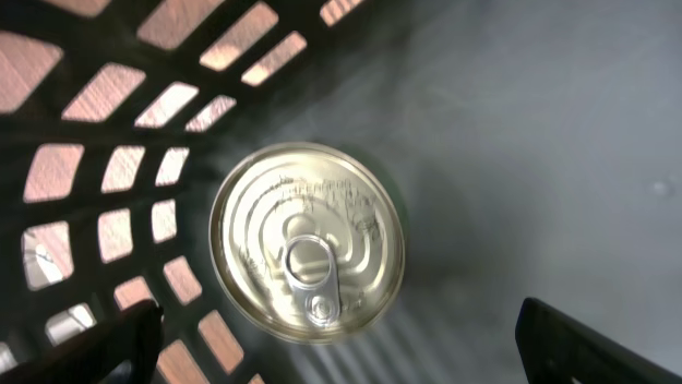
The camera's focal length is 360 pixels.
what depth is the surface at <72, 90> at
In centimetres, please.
Looks like 11.2 centimetres.

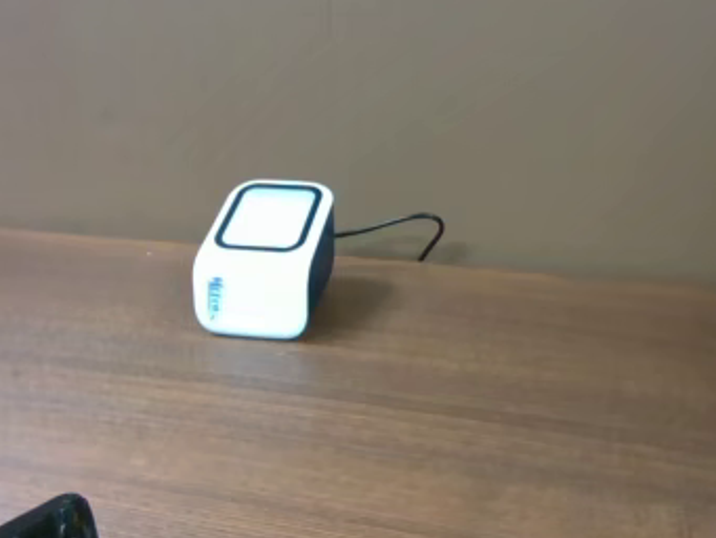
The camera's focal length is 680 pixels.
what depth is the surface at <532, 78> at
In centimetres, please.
Looks like 57.0 centimetres.

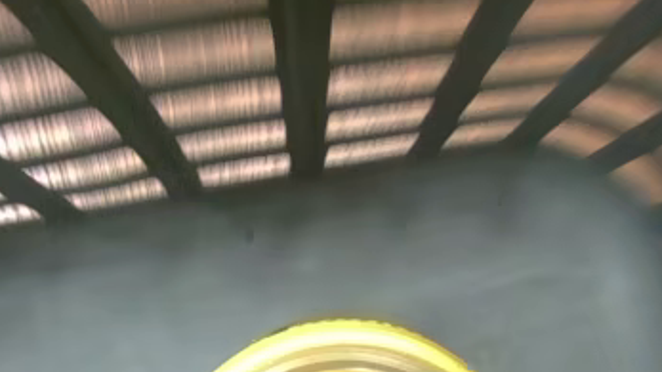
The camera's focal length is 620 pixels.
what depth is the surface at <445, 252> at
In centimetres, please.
Looks like 19.8 centimetres.

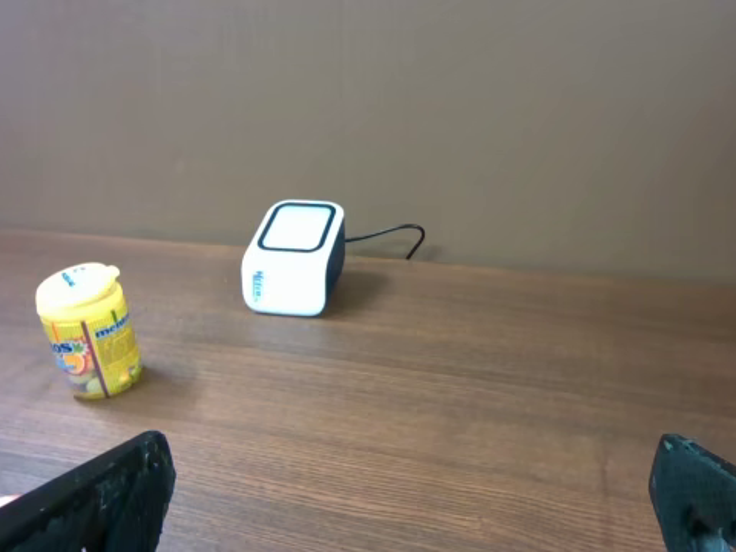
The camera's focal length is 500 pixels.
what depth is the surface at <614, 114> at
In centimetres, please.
Looks like 52.4 centimetres.

